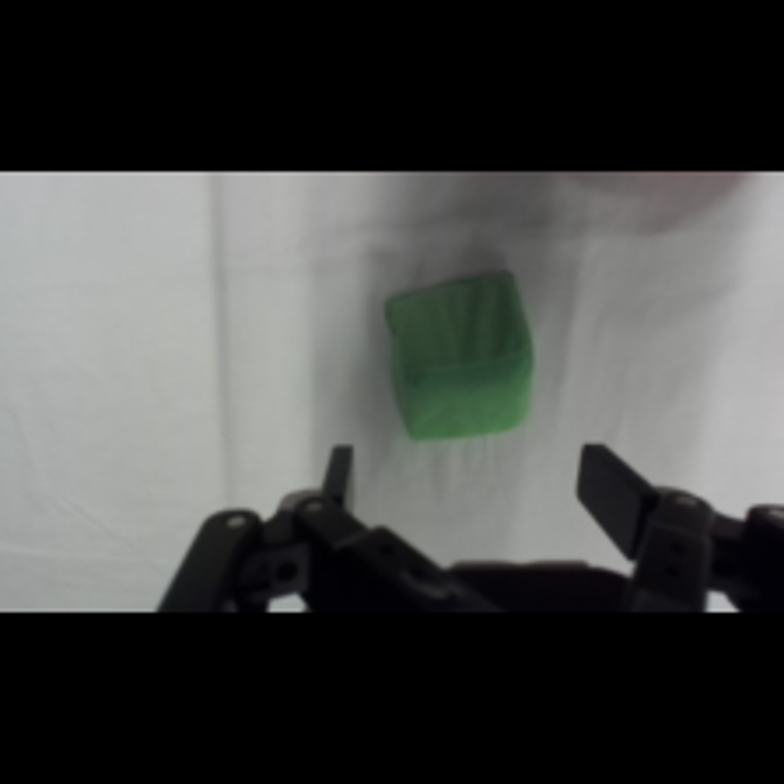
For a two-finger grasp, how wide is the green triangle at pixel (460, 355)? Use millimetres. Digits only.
79
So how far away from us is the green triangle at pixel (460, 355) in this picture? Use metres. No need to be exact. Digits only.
0.24
